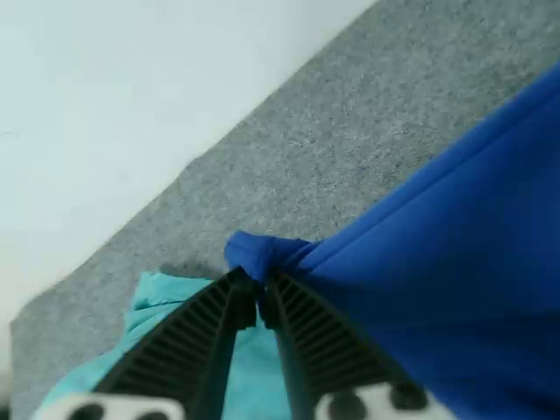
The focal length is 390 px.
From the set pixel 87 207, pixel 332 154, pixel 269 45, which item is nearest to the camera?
pixel 332 154

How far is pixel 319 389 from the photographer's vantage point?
81mm

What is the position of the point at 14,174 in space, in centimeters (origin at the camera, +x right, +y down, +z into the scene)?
(-29.0, -3.9, 43.4)

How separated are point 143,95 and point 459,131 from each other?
0.322m

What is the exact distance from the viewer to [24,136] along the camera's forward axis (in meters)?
0.410

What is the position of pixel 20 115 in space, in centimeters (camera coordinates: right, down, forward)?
(-25.6, -9.5, 39.3)

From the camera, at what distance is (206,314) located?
10.7 centimetres

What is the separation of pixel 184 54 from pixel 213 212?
173 mm

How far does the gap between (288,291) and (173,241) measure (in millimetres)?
380

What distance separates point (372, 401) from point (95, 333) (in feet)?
1.603

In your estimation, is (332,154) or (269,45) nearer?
(332,154)

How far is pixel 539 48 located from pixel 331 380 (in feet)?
1.231

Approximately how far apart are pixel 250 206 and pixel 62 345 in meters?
0.312

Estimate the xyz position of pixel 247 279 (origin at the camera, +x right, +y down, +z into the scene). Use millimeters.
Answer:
(-10, 22, 127)

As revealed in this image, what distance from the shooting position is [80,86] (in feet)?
1.302

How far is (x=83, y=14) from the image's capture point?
1.163ft

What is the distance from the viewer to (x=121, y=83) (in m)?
0.412

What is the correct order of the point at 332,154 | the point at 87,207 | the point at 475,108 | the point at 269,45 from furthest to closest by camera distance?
the point at 87,207 > the point at 269,45 > the point at 332,154 > the point at 475,108

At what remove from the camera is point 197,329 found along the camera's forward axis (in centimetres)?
10.1

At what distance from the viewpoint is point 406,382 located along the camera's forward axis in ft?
0.262

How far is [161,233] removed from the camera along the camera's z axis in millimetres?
493

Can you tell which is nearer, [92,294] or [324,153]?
[324,153]

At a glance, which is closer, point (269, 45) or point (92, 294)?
point (269, 45)
